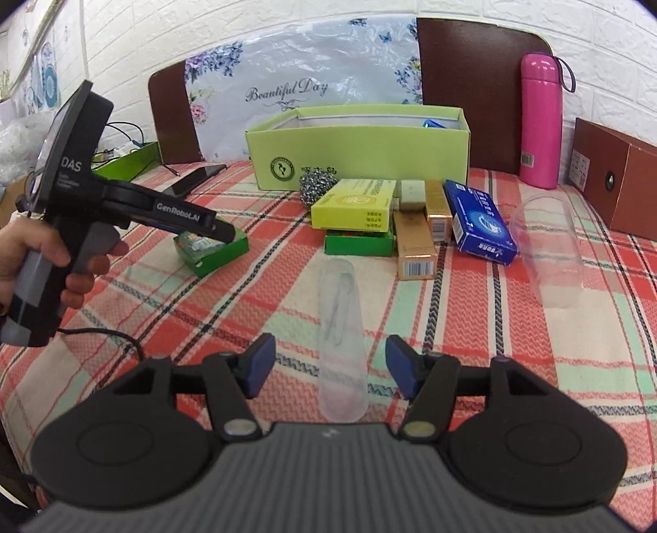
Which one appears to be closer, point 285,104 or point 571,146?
point 571,146

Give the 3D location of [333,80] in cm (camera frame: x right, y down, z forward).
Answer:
(0.7, -31.1, 44.6)

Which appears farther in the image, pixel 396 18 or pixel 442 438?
pixel 396 18

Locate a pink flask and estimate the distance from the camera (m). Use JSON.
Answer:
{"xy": [540, 119], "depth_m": 0.309}

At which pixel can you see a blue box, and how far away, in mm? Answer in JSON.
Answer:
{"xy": [481, 222], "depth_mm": 254}

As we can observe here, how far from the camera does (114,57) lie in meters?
0.576

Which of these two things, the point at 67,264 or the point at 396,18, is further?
the point at 396,18

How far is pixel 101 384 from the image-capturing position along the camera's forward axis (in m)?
0.169

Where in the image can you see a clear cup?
(550, 250)

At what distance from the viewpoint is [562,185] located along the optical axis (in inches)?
14.25

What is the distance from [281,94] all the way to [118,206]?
0.436m

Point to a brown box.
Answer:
(616, 181)

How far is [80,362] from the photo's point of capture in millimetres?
185

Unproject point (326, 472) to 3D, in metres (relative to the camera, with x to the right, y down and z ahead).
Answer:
(0.000, 0.036, 0.045)

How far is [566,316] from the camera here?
184 millimetres

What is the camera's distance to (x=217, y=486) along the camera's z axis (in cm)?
3.9

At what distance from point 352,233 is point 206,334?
0.149 meters

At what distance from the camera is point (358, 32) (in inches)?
15.00

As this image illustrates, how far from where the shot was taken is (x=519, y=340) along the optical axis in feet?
0.582

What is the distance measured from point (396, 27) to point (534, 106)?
9.34 inches

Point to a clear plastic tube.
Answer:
[341, 332]

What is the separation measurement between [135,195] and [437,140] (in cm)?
28.9
